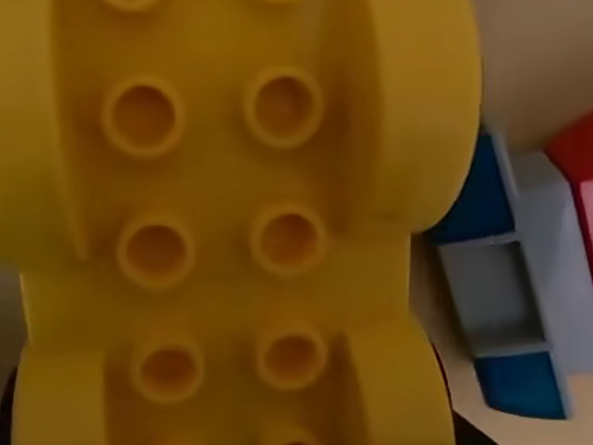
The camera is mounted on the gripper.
**Question:** Quick check: width of the blue block at pixel (521, 384) in centimetres?
**Answer:** The blue block at pixel (521, 384): about 1.2 cm.

